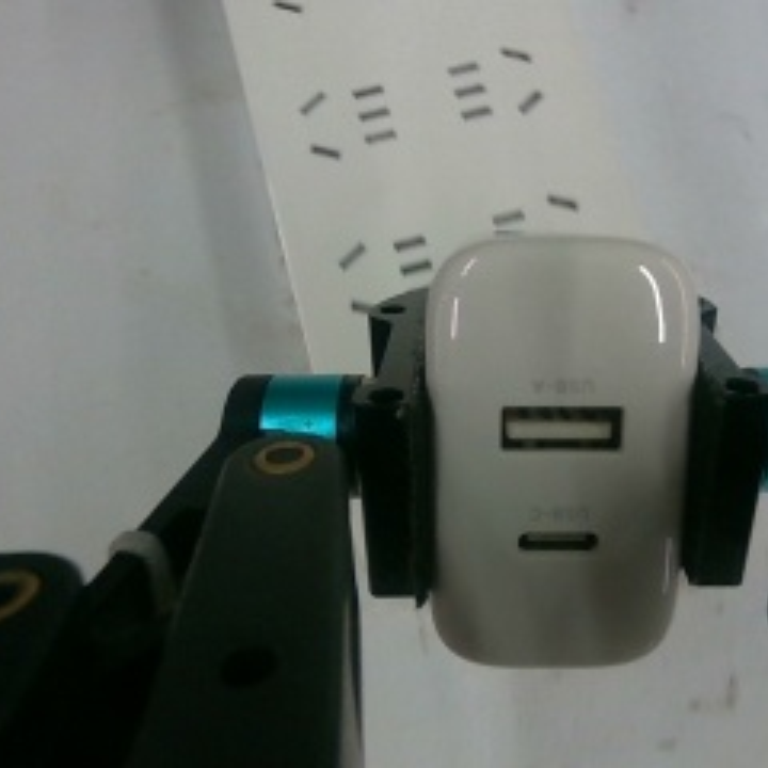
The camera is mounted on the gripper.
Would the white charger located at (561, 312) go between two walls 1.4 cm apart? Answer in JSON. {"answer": false}
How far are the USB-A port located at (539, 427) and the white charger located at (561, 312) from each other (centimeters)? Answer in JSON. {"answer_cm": 1.5}
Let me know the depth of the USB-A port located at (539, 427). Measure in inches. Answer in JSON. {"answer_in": 3.5}
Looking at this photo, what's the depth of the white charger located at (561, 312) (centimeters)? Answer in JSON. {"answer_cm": 8.7}
